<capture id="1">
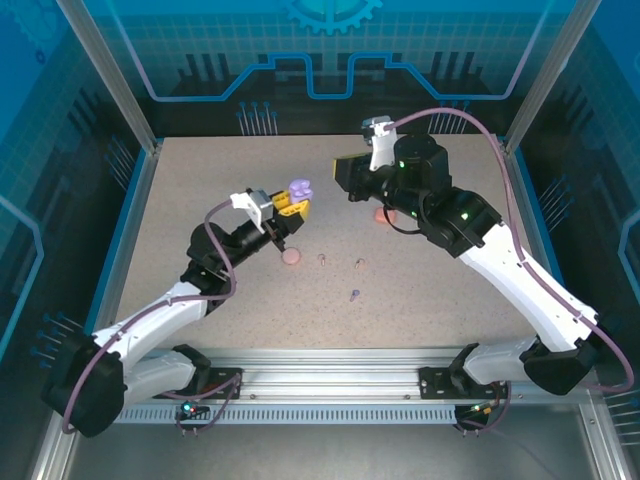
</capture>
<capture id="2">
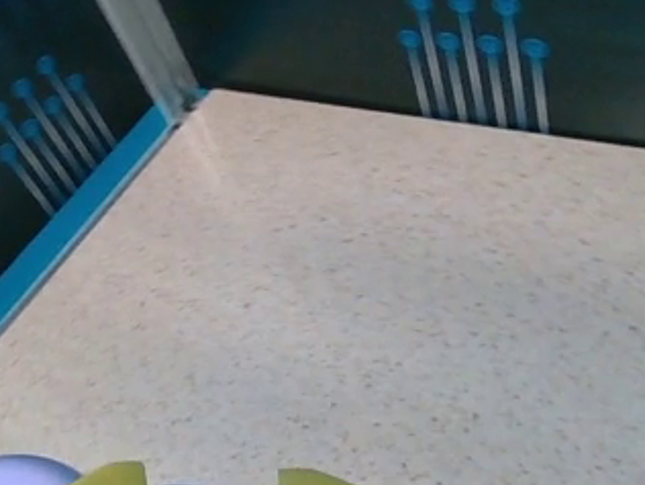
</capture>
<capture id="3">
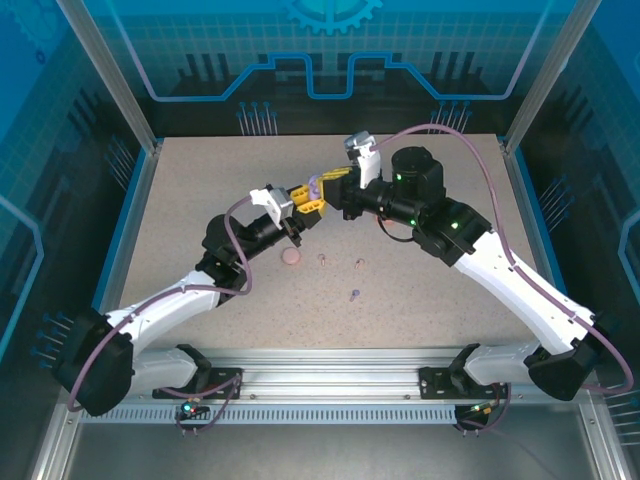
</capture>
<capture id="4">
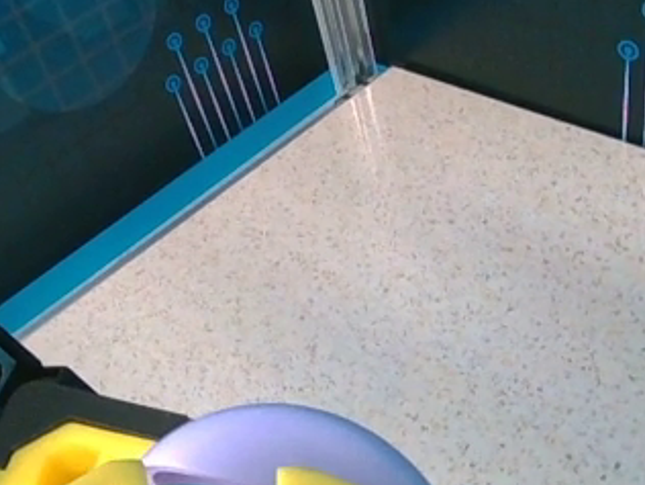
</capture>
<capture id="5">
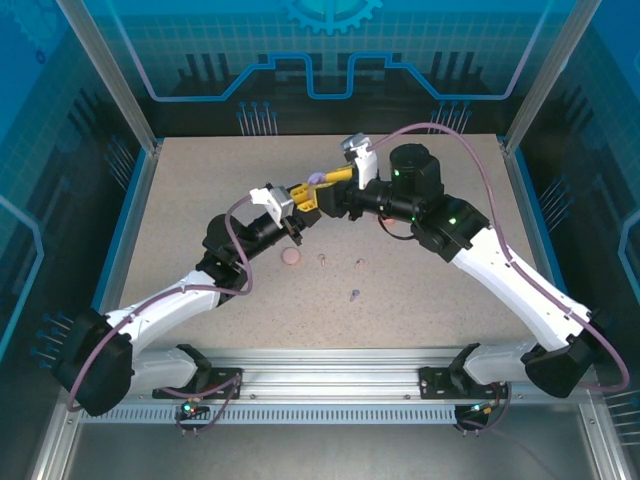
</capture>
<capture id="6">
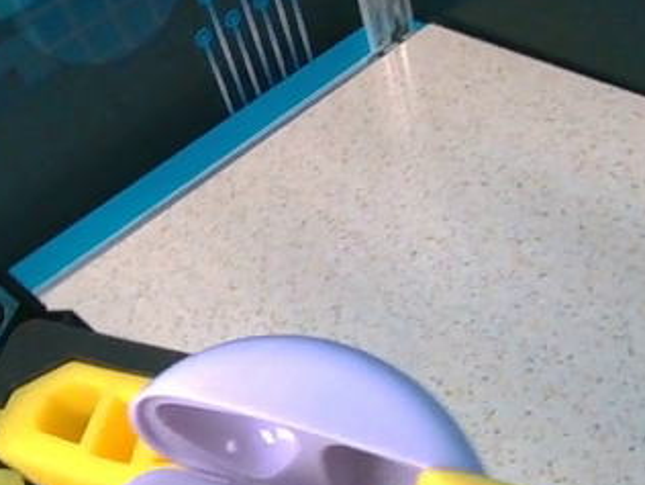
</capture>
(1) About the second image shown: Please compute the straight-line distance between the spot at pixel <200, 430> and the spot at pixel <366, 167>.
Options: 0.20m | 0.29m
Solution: 0.29m
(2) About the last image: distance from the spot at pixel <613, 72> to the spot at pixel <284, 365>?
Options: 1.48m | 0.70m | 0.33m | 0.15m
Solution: 0.70m
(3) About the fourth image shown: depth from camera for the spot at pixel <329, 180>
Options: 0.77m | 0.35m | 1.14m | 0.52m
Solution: 0.77m
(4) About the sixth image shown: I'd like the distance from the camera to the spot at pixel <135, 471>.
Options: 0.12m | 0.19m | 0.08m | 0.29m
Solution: 0.12m
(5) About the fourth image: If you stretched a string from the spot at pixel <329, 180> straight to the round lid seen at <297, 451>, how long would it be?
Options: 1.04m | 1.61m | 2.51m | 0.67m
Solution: 0.67m
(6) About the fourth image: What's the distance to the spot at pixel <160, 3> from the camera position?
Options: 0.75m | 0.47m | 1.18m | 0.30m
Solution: 0.75m
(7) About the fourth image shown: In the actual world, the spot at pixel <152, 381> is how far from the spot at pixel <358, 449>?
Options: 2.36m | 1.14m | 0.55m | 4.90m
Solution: 0.55m
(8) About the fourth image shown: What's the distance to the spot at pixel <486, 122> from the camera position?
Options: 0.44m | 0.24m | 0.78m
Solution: 0.78m
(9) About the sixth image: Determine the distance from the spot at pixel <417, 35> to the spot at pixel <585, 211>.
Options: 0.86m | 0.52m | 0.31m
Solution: 0.31m
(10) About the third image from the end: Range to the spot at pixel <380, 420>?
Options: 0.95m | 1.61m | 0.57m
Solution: 0.57m
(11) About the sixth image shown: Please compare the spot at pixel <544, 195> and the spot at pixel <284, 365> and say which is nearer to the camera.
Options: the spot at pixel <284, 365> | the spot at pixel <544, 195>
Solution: the spot at pixel <284, 365>
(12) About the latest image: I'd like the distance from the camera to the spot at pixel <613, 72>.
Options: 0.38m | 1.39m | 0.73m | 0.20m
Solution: 0.73m
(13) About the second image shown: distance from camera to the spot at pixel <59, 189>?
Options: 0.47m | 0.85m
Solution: 0.85m
